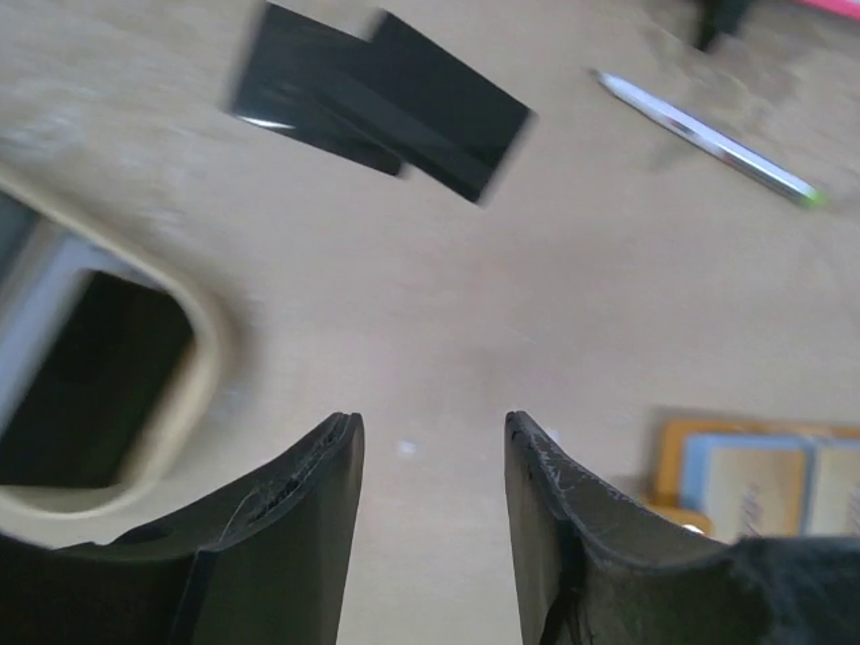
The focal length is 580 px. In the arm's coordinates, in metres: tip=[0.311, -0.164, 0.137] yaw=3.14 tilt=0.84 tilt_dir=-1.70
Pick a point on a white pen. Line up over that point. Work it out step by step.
White pen: pixel (745, 160)
Spot straight below the gripper: (407, 380)
Offset right in the picture ≈ 0.166 m
Offset up in the picture ≈ 0.108 m
Picture right, in the arm's axes = (cos(yaw), sin(yaw)) = (cos(3.14), sin(3.14)) = (-1.000, 0.002)
Picture up, in the arm's axes = (-sin(yaw), cos(yaw)) = (-0.002, -1.000)
Move = offset right × picture right + offset up × picture up = 0.166 × (-1.000, 0.002) + 0.108 × (-0.002, -1.000) = (-0.166, -0.108) m
Target = tip + move = (0.311, -0.164) + (-0.166, -0.108) = (0.145, -0.272) m
Length of the move = √((-0.166)² + (-0.108)²) = 0.198 m
Lined up already (within 0.02 m)? 0.198 ≥ 0.02, so no
